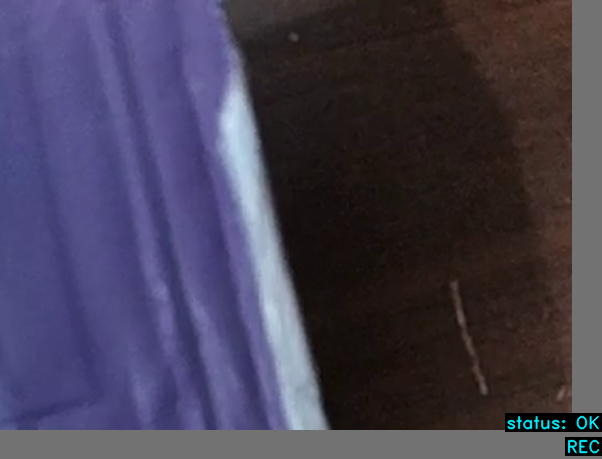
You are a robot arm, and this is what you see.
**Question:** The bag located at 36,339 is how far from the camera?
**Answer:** 2.9 inches.

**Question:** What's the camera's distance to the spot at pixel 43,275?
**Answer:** 2.9 inches.

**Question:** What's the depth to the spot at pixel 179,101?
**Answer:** 2.9 inches.

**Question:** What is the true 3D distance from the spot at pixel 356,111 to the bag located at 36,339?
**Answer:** 2.5 inches.

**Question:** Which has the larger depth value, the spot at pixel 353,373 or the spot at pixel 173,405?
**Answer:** The spot at pixel 353,373.

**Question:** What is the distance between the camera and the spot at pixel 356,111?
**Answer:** 4.6 inches.

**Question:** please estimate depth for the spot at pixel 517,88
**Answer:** 4.3 inches.

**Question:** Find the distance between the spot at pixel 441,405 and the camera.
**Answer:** 4.3 inches.

